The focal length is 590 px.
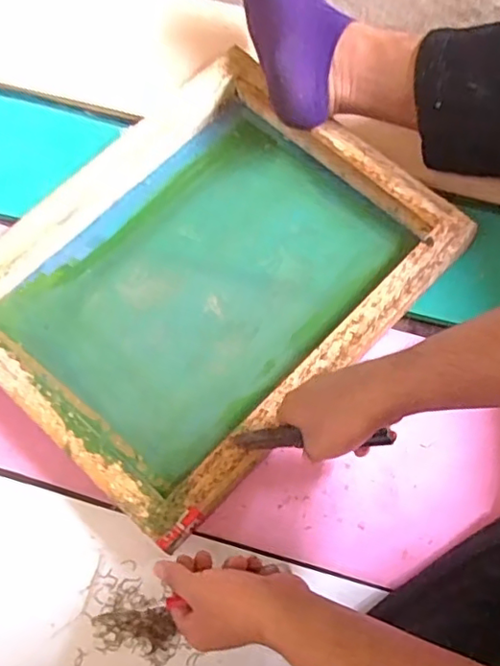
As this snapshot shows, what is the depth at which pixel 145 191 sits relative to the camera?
739 millimetres

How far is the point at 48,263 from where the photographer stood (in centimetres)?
70.0

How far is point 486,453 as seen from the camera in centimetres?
56.7

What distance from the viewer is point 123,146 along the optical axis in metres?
0.744

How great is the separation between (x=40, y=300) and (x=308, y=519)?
1.239 ft

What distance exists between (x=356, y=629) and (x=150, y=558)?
24.6 cm

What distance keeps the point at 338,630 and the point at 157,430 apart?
0.983 ft

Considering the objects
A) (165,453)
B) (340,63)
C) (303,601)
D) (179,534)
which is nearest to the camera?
(303,601)

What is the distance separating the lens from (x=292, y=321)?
26.11 inches

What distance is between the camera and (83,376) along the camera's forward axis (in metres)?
0.642

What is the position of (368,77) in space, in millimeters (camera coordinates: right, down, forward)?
(126, -256, 676)

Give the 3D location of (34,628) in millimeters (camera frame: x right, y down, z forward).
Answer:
(-207, 282, 533)

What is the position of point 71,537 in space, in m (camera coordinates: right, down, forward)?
(-0.177, 0.204, 0.568)

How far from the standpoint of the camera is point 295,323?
0.662 metres

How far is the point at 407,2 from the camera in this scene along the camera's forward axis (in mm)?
863

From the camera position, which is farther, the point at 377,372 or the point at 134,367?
the point at 134,367

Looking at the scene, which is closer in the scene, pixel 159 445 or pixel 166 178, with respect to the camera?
pixel 159 445

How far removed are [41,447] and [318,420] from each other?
0.312m

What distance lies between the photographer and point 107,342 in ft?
2.157

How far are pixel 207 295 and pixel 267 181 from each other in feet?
0.504

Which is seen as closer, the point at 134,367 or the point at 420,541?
the point at 420,541

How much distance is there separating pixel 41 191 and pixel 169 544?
44.7 cm

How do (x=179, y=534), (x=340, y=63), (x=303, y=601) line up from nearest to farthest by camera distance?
(x=303, y=601), (x=179, y=534), (x=340, y=63)
